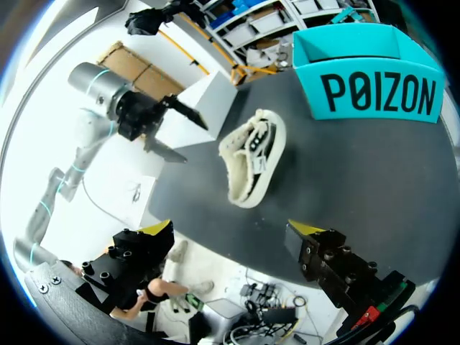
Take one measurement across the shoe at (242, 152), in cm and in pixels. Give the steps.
True size ≈ 13.8 cm
Edge pixels: (219, 143), (275, 167)
Apparent size = √((275 − 219)² + (167 − 143)²) = 61 px
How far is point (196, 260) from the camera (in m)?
1.296
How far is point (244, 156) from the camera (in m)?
0.336
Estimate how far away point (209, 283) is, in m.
1.063
